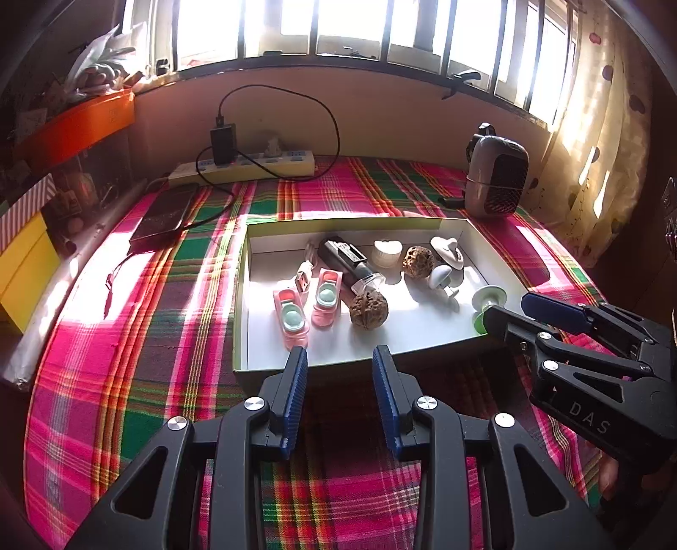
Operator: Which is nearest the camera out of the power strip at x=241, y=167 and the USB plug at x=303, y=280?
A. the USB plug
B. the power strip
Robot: A.
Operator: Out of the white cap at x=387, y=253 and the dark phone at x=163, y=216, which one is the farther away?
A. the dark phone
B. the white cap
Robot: A.
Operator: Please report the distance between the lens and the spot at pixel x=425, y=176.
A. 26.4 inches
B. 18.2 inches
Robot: B.
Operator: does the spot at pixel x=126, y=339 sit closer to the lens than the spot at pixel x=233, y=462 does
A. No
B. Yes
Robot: A.
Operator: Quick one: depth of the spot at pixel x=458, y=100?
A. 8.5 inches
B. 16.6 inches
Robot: B.
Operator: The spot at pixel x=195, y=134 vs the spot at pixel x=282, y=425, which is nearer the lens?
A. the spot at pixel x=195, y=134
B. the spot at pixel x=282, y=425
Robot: B.
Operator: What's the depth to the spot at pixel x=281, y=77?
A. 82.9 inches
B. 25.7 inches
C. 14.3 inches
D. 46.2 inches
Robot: C.
